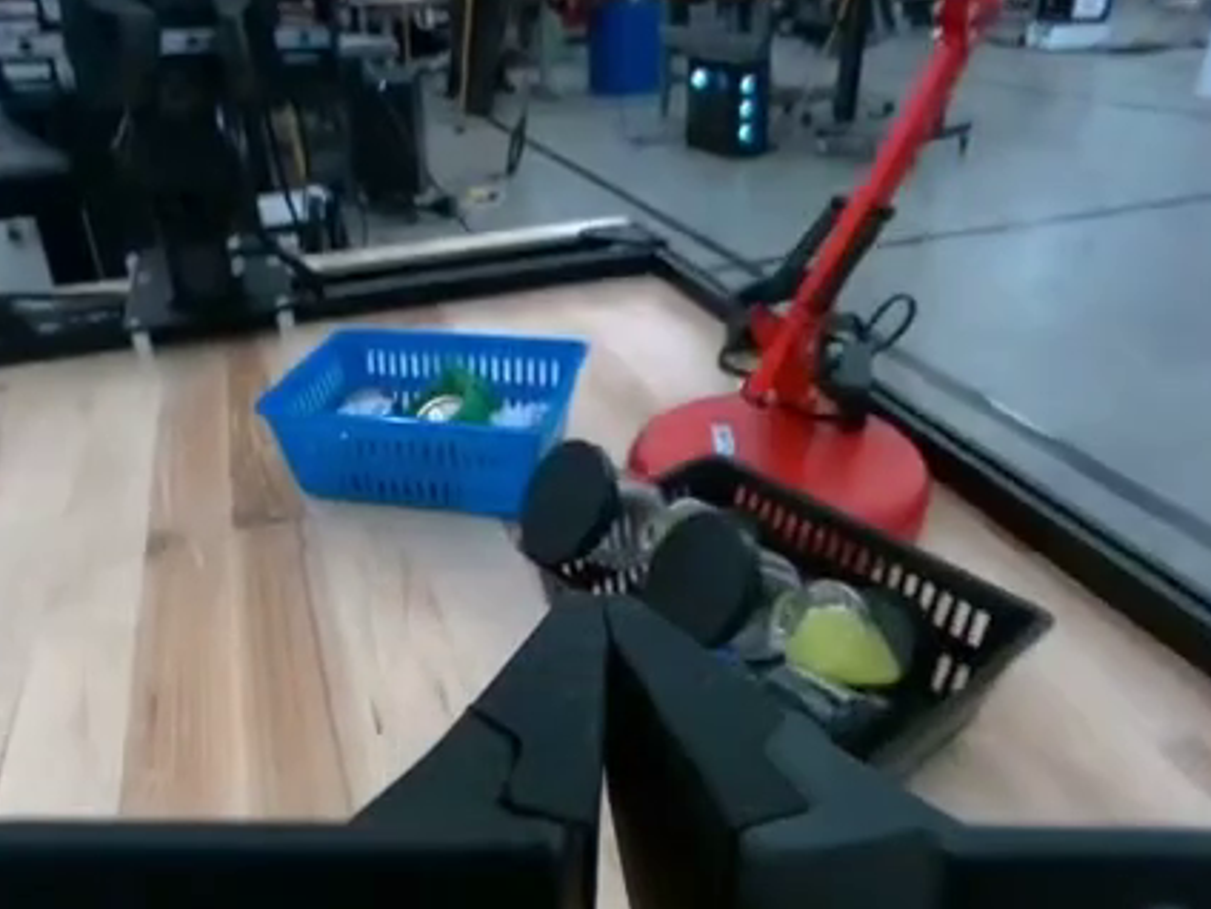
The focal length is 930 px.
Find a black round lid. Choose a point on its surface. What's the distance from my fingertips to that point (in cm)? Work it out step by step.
Where the fingertips would meet: pixel (602, 637), depth ≈ 10.9 cm
Black round lid: pixel (572, 495), depth ≈ 34.1 cm
Ahead = object depth - fingertip depth = 34.1 - 10.9 = 23.2 cm
Right of the fingertips ≈ 1.1 cm
Down from the fingertips ≈ -1.2 cm
Total distance = √(ahead² + right² + down²) = √(23.2² + 1.1² + (-1.2)²) = 23.3 cm
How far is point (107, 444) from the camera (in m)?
0.56
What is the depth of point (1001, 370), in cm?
271.6
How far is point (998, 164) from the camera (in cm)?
470.0
